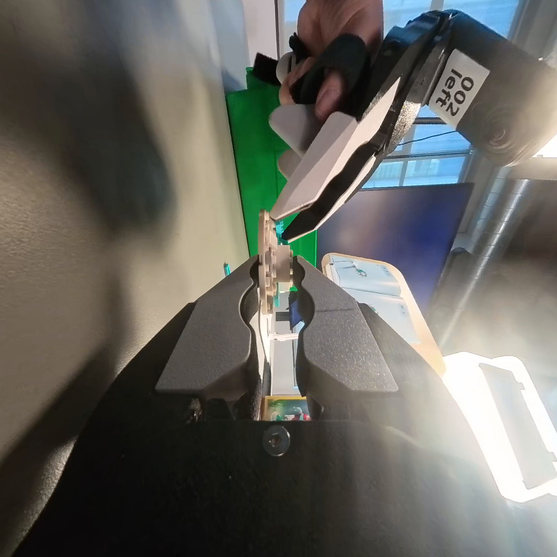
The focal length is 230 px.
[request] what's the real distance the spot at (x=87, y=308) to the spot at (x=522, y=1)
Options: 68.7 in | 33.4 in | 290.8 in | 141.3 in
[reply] 141.3 in
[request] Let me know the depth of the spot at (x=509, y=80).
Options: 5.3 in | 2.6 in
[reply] 5.3 in
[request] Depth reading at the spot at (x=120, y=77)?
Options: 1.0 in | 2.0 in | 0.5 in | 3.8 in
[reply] 3.8 in
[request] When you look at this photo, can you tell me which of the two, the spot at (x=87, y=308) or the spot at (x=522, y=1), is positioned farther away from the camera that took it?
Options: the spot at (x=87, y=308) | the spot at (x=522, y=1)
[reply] the spot at (x=522, y=1)
